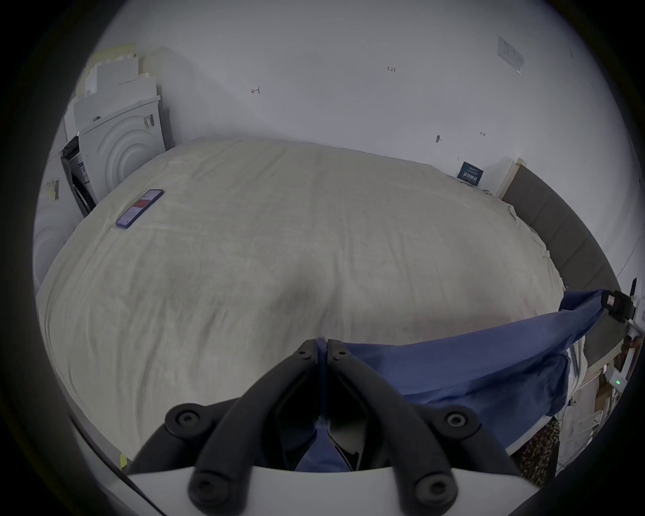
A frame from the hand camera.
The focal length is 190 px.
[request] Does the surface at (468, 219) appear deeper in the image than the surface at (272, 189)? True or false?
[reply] True.
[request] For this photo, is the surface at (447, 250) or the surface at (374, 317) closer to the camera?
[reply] surface at (374, 317)
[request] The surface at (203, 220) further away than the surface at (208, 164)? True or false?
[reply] False.
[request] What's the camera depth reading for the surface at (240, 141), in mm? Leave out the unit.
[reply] 755
